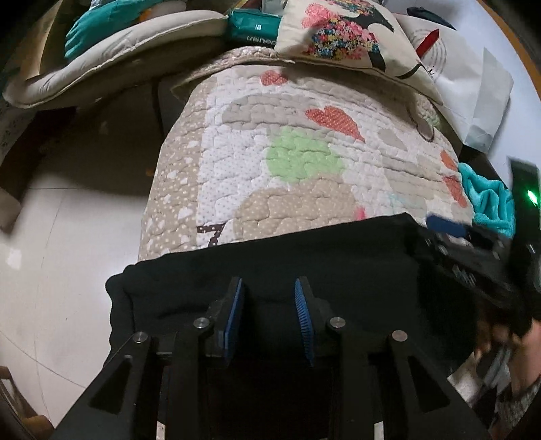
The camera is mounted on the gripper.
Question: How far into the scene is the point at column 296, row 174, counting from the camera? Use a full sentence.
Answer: The estimated depth of the point at column 296, row 174 from the camera is 20.6 centimetres.

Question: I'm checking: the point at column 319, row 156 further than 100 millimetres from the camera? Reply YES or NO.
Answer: YES

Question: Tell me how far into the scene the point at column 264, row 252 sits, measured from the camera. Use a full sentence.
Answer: In this image, the depth of the point at column 264, row 252 is roughly 14.6 centimetres.

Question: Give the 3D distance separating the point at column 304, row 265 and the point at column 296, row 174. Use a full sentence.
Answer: From the point at column 304, row 265 to the point at column 296, row 174 it is 10.4 centimetres.

